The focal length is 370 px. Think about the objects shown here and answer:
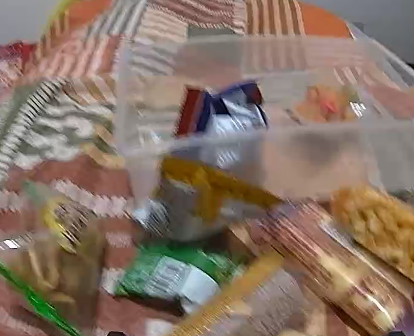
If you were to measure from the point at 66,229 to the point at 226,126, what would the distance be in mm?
115

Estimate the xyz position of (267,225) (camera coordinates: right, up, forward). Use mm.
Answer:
(37, -35, 224)

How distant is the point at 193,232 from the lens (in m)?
0.201

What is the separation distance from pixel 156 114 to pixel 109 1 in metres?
0.509

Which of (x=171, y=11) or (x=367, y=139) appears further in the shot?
(x=171, y=11)

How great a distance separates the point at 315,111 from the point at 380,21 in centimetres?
188.3

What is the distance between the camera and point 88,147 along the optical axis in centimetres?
30.4

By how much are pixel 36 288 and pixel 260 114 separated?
7.04 inches

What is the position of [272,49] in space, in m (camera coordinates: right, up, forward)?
(0.059, 0.116, 0.339)

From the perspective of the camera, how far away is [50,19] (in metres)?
1.407

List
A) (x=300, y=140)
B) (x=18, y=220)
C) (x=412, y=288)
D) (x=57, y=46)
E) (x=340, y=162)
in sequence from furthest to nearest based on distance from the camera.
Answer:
1. (x=57, y=46)
2. (x=18, y=220)
3. (x=340, y=162)
4. (x=300, y=140)
5. (x=412, y=288)

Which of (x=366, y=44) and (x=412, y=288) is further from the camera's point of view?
(x=366, y=44)

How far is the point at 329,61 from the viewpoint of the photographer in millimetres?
354

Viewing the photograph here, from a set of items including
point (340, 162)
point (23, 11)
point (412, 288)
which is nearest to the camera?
point (412, 288)

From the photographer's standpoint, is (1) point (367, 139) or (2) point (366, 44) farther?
(2) point (366, 44)

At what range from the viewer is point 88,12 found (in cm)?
71.7

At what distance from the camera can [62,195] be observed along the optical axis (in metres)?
0.213

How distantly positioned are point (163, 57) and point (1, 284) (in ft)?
0.750

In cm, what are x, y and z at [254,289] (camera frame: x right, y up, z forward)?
(2.2, -5.8, 16.8)

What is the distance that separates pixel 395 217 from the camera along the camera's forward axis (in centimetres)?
18.4

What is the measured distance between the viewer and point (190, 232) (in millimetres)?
201

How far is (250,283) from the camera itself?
0.171 meters

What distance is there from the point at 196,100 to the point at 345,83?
0.222m
